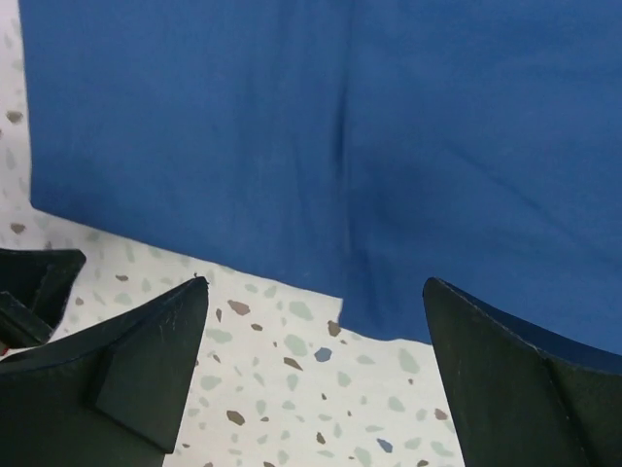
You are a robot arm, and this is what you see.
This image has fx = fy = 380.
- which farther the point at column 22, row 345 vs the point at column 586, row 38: the point at column 22, row 345
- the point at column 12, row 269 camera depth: 0.245 m
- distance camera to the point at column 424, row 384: 0.295 m
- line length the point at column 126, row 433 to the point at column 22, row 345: 0.225 m
